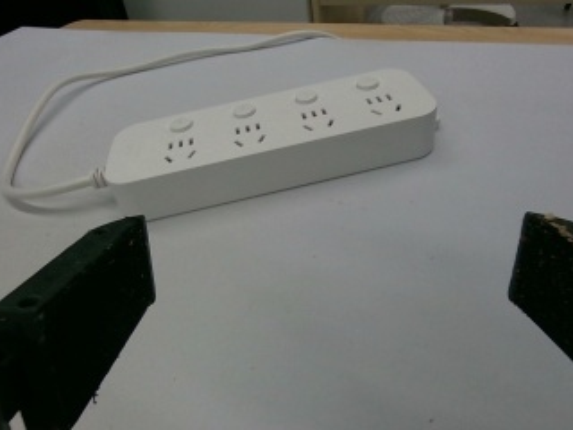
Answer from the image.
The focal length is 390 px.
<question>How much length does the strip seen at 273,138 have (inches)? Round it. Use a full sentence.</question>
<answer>The actual length of the strip seen at 273,138 is close to 8 inches.</answer>
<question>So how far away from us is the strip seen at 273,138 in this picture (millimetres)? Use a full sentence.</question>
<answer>Looking through the camera, the strip seen at 273,138 is about 228 millimetres away.</answer>
